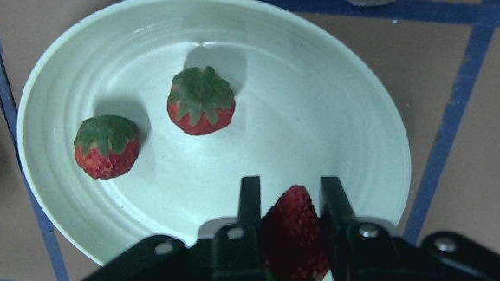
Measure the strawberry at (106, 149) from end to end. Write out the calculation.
Physical size ≈ 3.1 cm
Edge pixels: (106, 115), (106, 178)
Size in the image = 178 - 115 = 63 px
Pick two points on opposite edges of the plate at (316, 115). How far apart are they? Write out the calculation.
Physical size ≈ 17.7 cm
Edge pixels: (18, 144), (386, 93)
Size in the image = √((386 - 18)² + (144 - 93)²) = 372 px
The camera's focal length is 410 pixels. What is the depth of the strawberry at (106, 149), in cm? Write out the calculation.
Distance from the camera = focal length · physical size / size in the image = 410 · 3.1 / 63 = 20.2 cm
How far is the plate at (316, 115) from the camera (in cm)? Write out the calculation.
Distance from the camera = focal length · physical size / size in the image = 410 · 17.7 / 372 = 19.5 cm
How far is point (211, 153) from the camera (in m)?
0.223
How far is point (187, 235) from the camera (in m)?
0.255
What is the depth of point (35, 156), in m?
0.211
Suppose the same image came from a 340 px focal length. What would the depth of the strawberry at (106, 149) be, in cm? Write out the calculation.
Distance from the camera = focal length · physical size / size in the image = 340 · 3.1 / 63 = 16.7 cm
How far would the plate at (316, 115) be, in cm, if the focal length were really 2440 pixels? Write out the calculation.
Distance from the camera = focal length · physical size / size in the image = 2440 · 17.7 / 372 = 116.1 cm
